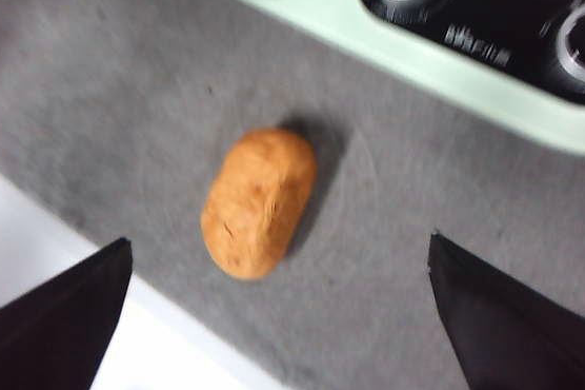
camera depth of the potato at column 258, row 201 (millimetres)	258
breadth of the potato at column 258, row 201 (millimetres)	57
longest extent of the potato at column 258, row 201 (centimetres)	9.0
